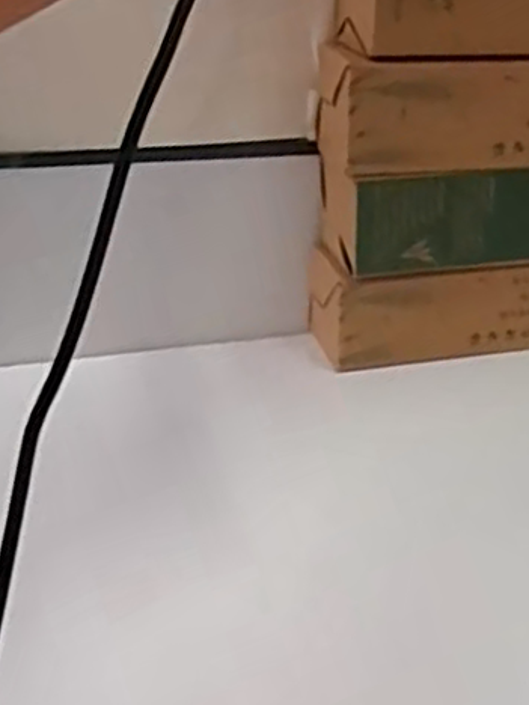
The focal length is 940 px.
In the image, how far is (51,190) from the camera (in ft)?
1.948

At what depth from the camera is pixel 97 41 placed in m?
0.584

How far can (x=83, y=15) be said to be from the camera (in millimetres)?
572

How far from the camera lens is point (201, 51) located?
0.578 metres

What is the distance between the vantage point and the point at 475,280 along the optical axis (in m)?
0.615

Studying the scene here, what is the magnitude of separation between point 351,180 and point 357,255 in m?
0.048

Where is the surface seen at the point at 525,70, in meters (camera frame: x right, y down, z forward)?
(0.161, -0.175, 0.565)

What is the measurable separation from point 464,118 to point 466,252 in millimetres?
86

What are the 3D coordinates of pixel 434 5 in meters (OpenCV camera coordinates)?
(0.100, -0.203, 0.540)

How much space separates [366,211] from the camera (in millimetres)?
576

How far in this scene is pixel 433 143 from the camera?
1.853 feet

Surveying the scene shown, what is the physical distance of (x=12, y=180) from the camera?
0.589 metres

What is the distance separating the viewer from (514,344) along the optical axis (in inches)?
25.44

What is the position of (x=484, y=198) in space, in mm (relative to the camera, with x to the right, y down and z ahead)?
(139, -98, 583)

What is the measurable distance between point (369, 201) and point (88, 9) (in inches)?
7.88

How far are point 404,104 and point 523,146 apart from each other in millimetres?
88

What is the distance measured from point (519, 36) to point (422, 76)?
0.069 metres

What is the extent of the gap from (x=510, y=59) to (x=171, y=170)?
223 mm
